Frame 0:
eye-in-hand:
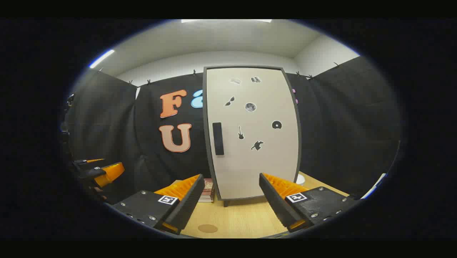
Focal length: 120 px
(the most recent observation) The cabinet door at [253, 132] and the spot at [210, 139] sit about 16.2 centimeters from each other.
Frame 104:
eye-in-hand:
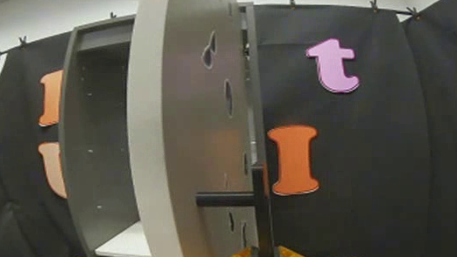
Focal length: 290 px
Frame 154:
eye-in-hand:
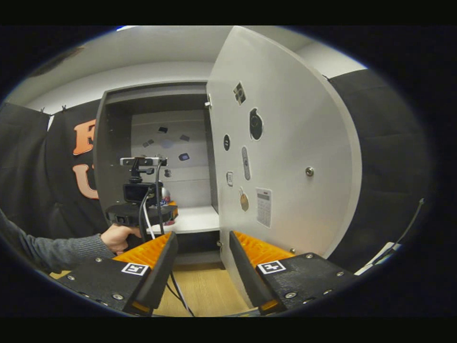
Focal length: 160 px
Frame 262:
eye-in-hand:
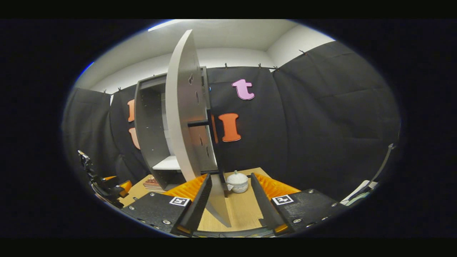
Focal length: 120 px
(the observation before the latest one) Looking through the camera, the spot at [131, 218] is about 21.2 centimeters away.
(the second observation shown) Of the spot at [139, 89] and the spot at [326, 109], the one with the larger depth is the spot at [326, 109].
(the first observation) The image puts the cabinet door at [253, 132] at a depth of 42.4 centimeters.
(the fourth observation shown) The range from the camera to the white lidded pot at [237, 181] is 58.2 centimeters.
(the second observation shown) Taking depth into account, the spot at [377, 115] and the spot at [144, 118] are 82.7 centimeters apart.
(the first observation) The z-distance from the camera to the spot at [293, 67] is 151.4 centimeters.
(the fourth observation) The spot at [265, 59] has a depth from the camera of 156.7 centimeters.
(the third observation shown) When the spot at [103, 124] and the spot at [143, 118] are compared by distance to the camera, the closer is the spot at [103, 124].
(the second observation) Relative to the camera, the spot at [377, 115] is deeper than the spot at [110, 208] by 28.6 centimeters.
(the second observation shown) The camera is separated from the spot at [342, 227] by 72.8 centimeters.
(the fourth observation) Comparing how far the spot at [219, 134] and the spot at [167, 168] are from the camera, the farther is the spot at [219, 134].
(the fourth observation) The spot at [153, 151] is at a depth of 56.2 centimeters.
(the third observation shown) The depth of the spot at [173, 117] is 68.0 centimeters.
